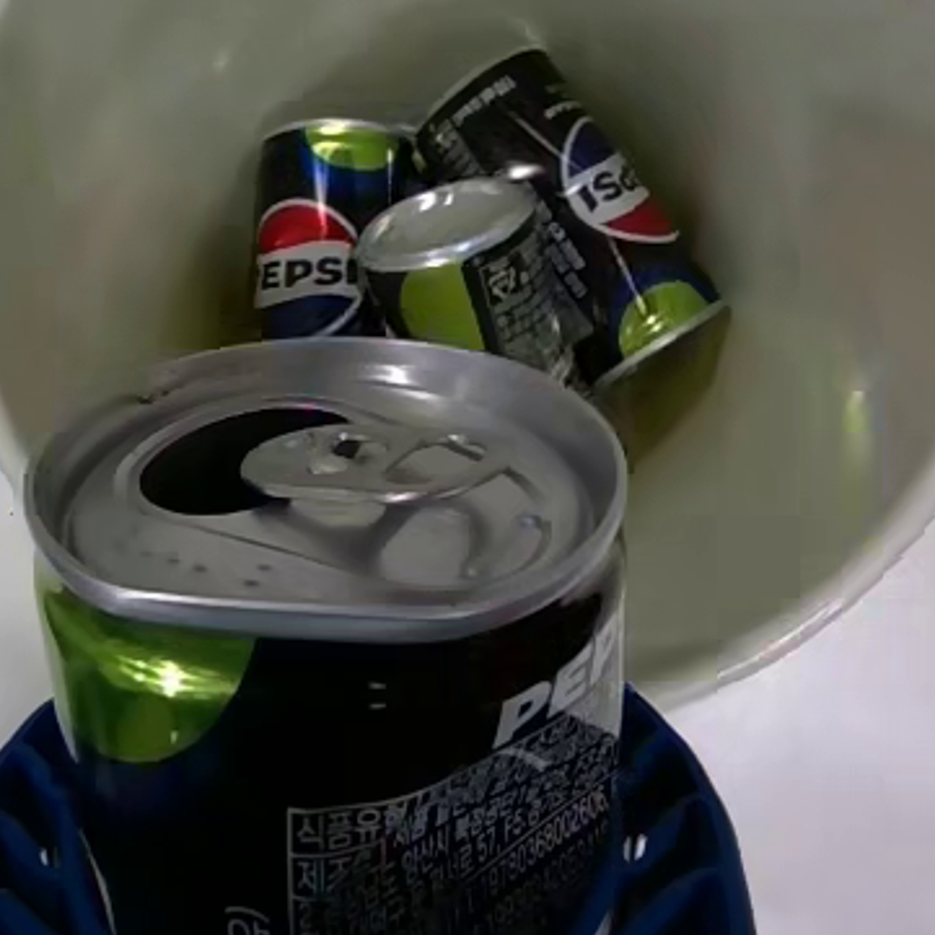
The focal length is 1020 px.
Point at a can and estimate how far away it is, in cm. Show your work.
Location: (622, 278)
Edges: (467, 78), (663, 349)
Span in pixels = sqrt((663 - 467)^2 + (349 - 78)^2) = 334 px
Actual span: about 10.3 cm
Distance = focal length * actual span / span in pixels = 1020 * 10.3 / 334 = 31.5 cm
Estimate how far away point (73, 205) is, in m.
0.250
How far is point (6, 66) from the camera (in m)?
0.213
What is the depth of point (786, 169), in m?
0.264
